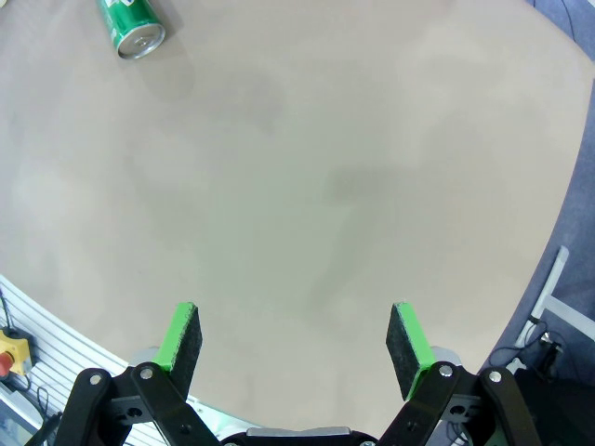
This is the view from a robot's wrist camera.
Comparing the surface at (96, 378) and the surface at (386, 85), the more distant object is the surface at (386, 85).
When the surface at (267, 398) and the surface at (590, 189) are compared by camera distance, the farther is the surface at (590, 189).
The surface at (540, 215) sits 0.32 meters from the camera.
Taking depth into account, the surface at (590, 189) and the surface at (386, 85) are 1.48 meters apart.
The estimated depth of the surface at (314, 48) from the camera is 0.30 meters.
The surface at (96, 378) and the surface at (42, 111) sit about 0.39 meters from each other.
